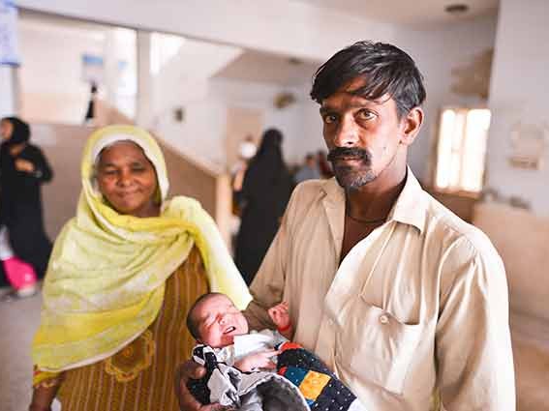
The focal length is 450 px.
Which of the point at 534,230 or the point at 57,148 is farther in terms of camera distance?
the point at 57,148

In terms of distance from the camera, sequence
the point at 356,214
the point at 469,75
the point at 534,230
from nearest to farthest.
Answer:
the point at 356,214, the point at 534,230, the point at 469,75

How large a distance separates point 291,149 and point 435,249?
9427 millimetres

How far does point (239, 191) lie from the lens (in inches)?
168

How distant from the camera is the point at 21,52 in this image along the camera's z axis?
1047 cm

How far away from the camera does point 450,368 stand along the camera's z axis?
96 cm

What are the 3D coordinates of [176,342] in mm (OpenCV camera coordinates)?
(-355, 500, 1645)

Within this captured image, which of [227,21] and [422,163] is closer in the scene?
[227,21]

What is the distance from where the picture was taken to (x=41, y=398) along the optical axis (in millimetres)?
1646

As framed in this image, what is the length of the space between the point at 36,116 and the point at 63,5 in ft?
26.2

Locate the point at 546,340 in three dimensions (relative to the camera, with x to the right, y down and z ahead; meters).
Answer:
(2.38, 1.19, 3.87)

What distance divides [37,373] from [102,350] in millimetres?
257

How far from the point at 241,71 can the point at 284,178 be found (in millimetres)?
5366

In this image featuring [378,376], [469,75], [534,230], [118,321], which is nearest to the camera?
[378,376]

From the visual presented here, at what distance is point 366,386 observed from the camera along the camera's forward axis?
1.03 metres

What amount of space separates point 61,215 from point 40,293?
1999 millimetres

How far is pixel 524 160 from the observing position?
4386mm

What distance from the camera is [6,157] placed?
14.1ft

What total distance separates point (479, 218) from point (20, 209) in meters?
4.64

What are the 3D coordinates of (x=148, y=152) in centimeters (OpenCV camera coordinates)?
(-50, -21, 181)

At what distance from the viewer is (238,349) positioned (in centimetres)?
121

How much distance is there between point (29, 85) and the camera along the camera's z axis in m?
10.7

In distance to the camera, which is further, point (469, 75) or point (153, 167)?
point (469, 75)
